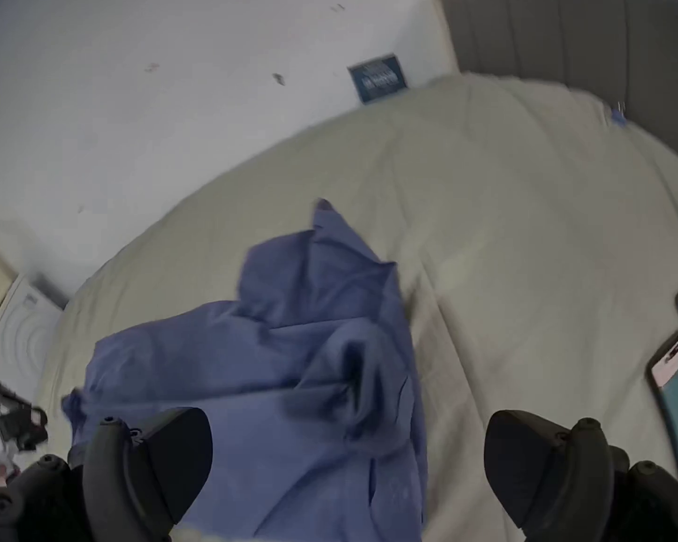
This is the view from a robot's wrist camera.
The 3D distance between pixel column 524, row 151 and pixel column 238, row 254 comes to 18 inches.
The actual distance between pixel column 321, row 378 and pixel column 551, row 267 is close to 9 inches.
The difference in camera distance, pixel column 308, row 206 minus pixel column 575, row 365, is 10 inches.
